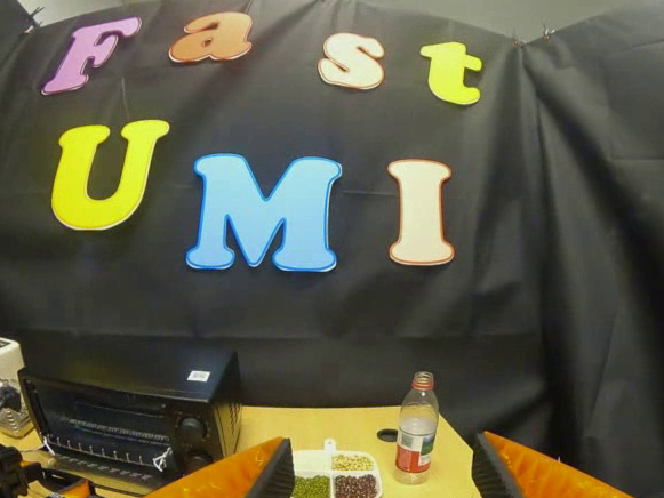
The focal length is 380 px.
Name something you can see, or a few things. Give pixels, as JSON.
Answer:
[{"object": "oven", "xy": [130, 414]}]

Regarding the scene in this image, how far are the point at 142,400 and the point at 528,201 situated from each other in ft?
3.27

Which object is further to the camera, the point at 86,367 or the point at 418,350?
the point at 418,350

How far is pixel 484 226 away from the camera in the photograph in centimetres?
86.9

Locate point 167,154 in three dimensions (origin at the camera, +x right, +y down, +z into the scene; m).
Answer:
(-0.399, -0.263, 0.801)

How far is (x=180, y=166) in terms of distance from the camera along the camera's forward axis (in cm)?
80.1

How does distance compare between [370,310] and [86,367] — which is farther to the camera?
[370,310]

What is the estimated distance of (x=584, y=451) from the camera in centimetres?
57.1

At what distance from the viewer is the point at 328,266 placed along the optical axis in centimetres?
80.9

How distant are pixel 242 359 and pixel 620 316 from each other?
0.86 meters

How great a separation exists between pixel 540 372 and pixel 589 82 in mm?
964

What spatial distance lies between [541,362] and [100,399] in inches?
38.97

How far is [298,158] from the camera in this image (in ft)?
2.74

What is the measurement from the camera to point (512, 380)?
31.92 inches

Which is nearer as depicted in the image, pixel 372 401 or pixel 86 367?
pixel 86 367

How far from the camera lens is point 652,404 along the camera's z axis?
0.49 metres

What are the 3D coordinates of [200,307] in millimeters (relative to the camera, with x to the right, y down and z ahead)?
(-295, 140, 774)

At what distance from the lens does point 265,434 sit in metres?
0.62
